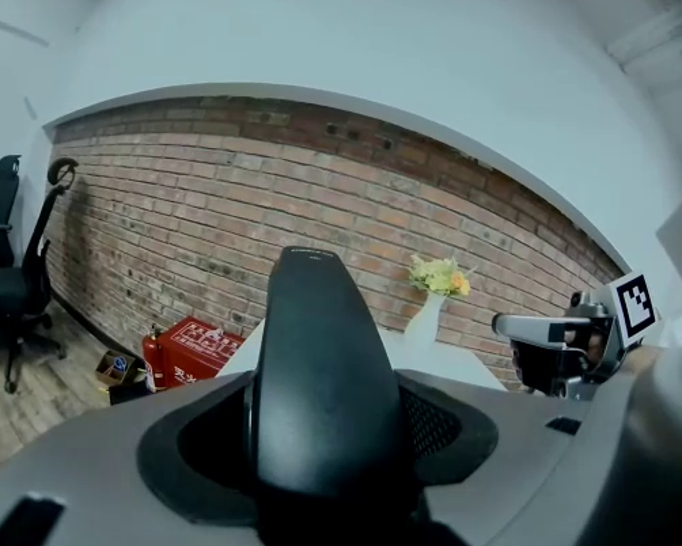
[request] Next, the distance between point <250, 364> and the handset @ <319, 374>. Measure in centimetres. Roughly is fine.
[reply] 36 cm
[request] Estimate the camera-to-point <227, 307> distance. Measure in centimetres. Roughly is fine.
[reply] 72 cm
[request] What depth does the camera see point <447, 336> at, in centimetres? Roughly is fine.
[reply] 75 cm
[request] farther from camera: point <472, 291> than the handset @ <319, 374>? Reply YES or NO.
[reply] YES
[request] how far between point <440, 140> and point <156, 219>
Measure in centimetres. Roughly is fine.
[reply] 111 cm
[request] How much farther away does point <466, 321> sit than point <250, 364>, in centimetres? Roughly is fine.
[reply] 38 cm
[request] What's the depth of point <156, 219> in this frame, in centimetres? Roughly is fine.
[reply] 65 cm
